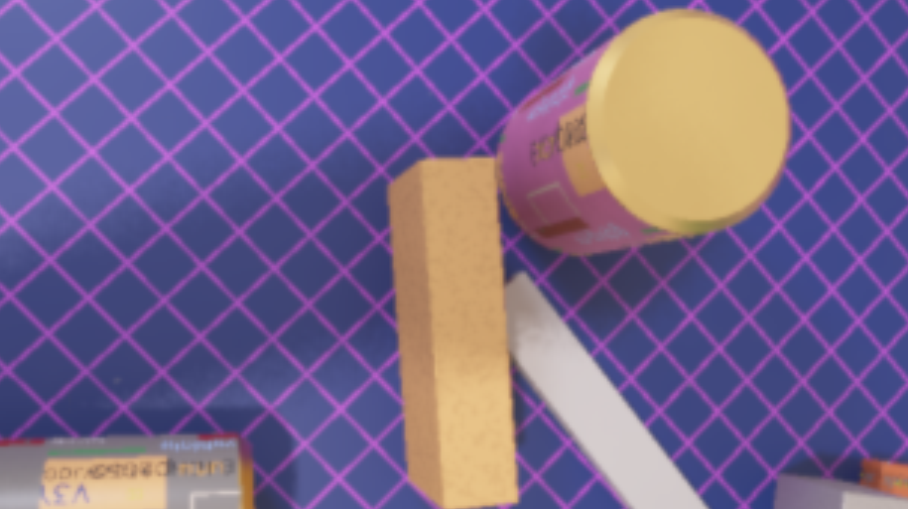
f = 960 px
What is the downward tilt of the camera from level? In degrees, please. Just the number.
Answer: 76
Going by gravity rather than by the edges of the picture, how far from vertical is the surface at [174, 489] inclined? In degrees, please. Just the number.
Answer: 56
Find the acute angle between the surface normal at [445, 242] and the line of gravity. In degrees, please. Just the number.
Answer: 1
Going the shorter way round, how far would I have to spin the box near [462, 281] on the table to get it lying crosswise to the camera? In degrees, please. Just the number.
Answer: 86
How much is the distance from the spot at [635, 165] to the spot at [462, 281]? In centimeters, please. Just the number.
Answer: 7.2
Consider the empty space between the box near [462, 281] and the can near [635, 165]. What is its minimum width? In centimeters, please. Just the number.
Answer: 1.9
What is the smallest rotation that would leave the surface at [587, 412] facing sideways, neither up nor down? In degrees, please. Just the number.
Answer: 90
